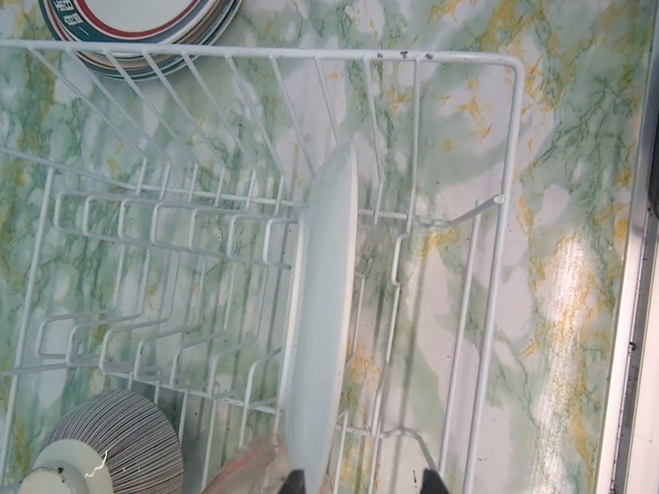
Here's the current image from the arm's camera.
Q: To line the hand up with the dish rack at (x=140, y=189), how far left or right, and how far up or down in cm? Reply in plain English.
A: Slide 19 centimetres to the left and 0 centimetres up.
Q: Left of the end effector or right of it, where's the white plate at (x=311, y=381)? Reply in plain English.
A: From what I can see, left.
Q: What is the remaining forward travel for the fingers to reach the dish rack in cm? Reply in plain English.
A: 27 centimetres ahead.
